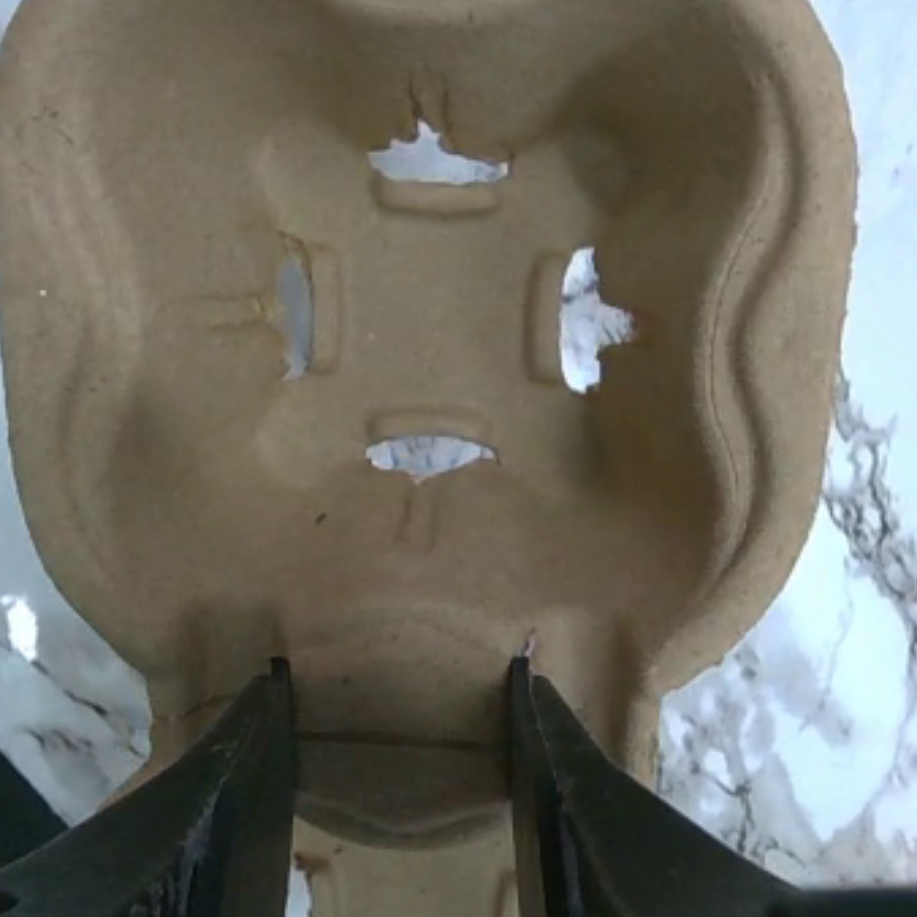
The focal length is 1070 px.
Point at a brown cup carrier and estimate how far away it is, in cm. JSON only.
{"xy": [245, 313], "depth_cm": 16.6}
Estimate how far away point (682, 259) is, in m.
0.14
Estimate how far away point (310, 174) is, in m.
0.17
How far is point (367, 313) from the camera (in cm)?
17.4
